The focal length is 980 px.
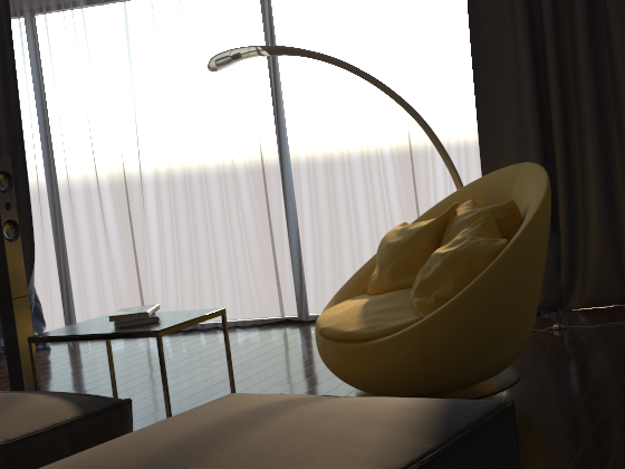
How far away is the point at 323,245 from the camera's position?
697 centimetres

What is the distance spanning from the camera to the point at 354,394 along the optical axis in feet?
15.5

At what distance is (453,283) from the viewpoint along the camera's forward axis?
410cm

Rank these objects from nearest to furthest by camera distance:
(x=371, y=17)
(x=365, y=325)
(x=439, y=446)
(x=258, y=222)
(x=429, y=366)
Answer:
(x=439, y=446)
(x=429, y=366)
(x=365, y=325)
(x=371, y=17)
(x=258, y=222)

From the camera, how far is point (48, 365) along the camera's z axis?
22.2ft

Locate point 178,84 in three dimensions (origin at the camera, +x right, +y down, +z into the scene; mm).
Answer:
(-950, -1080, 7254)

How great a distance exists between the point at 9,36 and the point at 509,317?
499 centimetres

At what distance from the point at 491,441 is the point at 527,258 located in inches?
60.9

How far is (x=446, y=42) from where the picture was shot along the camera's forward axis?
6543 mm

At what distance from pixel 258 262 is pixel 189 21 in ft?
5.84

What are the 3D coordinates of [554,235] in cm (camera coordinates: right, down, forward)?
(154, 1, 615)

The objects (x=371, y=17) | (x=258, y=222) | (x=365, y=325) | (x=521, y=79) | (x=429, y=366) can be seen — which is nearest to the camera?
(x=429, y=366)

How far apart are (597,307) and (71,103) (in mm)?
4151

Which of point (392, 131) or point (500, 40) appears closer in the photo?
point (500, 40)

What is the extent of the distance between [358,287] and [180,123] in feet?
8.75

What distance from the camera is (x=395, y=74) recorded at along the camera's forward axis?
6665 millimetres

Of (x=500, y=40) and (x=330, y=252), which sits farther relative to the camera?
(x=330, y=252)

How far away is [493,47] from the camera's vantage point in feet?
19.9

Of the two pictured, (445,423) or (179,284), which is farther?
(179,284)

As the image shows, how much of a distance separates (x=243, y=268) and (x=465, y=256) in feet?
11.0

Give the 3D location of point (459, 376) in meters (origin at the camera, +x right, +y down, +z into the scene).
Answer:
(0.61, 0.59, 4.06)

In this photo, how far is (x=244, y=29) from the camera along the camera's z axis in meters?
7.04

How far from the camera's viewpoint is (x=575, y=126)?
600 centimetres
